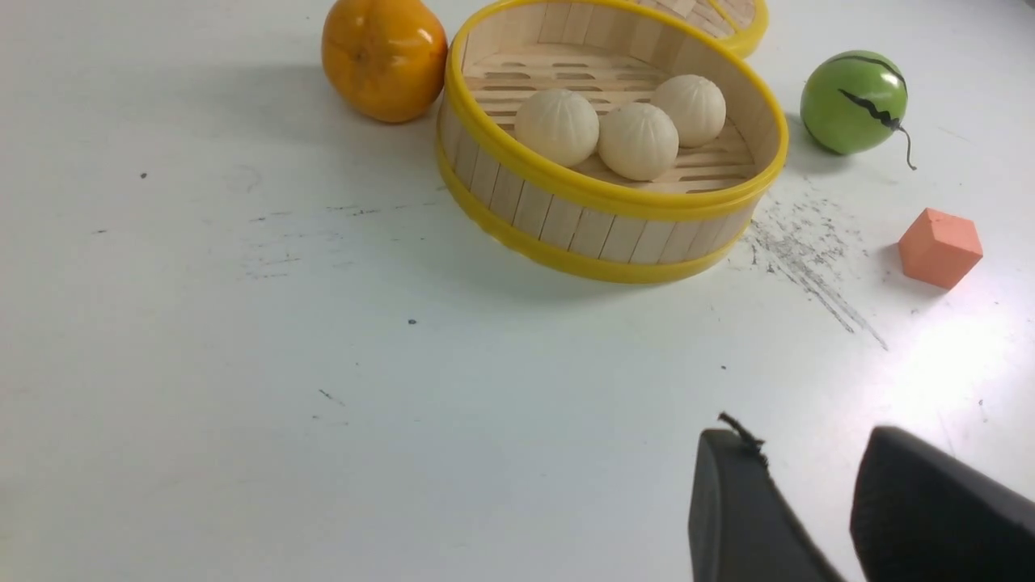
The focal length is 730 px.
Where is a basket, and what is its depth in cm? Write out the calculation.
Position in the image: (598, 198)
Endpoints: (444, 91), (767, 188)
Size in pixels = √((767 - 444)² + (188 - 91)²) = 337 px
Physical size ≈ 19.6 cm
Depth = focal length · physical size / size in pixels = 730 · 19.6 / 337 = 42.5 cm
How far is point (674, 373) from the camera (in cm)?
40.9
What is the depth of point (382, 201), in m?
0.44
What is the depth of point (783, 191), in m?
0.56
